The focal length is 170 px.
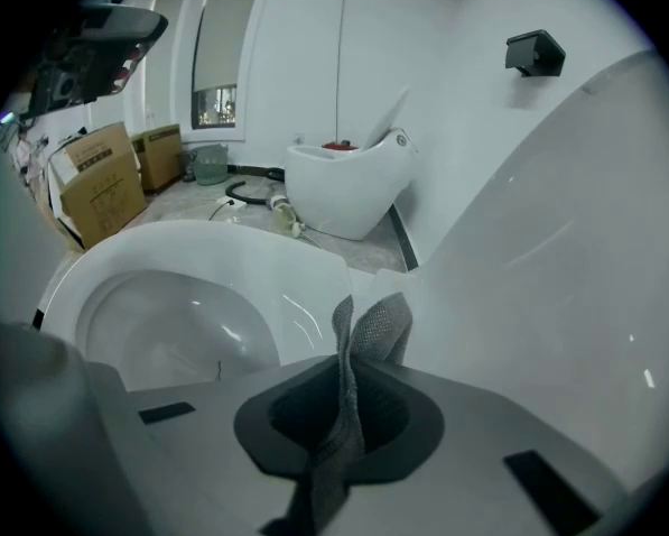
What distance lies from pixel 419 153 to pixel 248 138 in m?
1.546

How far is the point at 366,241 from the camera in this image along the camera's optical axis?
105.9cm

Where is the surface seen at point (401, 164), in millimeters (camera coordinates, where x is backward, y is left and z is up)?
(-669, -298, 471)

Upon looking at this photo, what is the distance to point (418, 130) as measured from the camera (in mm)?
1044

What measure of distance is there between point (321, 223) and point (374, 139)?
0.515 meters

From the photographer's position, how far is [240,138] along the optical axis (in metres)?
1.338

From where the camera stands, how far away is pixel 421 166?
0.973 m

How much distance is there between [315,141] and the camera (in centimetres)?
134.1

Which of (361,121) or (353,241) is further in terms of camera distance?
(361,121)

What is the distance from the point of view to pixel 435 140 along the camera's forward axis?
2.692 ft

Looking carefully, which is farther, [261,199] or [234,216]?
[261,199]

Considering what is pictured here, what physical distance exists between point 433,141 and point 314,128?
100.1cm

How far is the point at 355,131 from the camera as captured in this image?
1.244 m

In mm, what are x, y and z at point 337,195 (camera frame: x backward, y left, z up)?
(-801, -14, 355)

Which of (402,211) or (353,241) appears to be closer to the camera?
(353,241)

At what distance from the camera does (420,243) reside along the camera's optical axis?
91.0cm

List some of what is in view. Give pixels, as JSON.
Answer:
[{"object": "grey mesh cloth", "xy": [374, 326]}, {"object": "seat", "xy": [205, 247]}]

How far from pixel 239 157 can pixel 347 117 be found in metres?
1.128
